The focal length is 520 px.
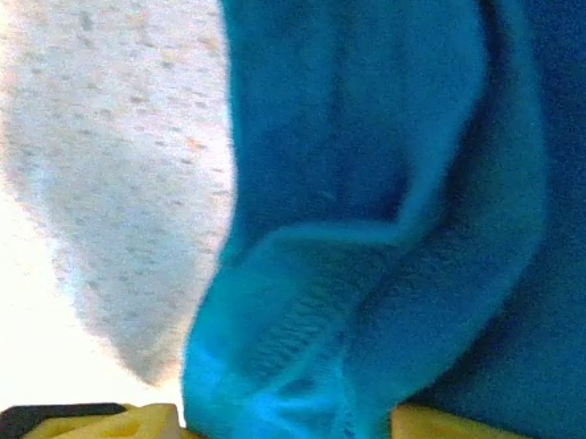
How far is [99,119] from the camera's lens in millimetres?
169

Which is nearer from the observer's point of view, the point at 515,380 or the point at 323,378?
the point at 515,380

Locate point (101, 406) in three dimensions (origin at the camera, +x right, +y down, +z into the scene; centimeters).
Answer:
(-6.4, 6.3, 16.8)

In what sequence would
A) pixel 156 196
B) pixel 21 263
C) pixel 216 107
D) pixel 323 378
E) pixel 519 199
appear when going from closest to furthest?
pixel 519 199 → pixel 323 378 → pixel 216 107 → pixel 156 196 → pixel 21 263

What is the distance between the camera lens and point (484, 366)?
83 millimetres

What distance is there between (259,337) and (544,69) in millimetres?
73

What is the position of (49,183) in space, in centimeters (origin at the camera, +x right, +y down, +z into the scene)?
(-9.9, -1.5, 20.6)

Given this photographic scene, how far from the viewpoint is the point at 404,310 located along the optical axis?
90 millimetres

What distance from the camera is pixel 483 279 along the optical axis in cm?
8.1

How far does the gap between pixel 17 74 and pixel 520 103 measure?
0.185 metres

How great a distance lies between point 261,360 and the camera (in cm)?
11.2

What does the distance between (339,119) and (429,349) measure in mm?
44

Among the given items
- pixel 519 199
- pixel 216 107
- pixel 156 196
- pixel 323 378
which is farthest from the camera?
pixel 156 196

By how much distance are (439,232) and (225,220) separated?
7.3 cm

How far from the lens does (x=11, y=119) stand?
0.209 m

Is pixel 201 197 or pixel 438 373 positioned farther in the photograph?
pixel 201 197

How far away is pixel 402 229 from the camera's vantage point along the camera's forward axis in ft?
0.286

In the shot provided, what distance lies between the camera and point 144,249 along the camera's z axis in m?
0.177

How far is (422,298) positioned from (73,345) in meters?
0.209

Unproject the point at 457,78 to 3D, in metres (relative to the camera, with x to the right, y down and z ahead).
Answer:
(0.024, -0.021, 0.078)

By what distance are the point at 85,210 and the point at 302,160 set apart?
0.122 meters

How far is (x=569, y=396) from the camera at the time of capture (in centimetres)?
7.7
